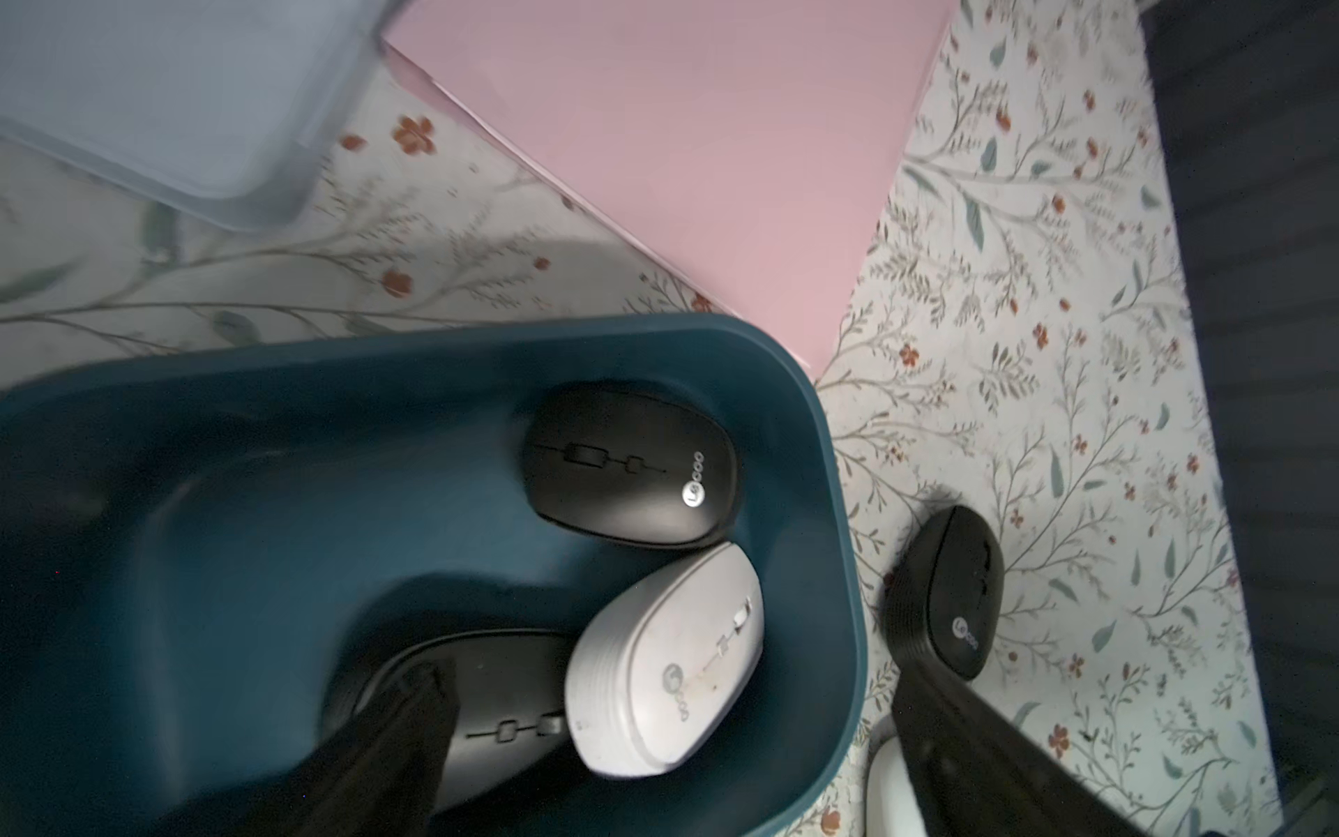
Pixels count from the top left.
**Estimate the physical length of the black mouse at [630, 463] from the picture. Round it.**
3 inches

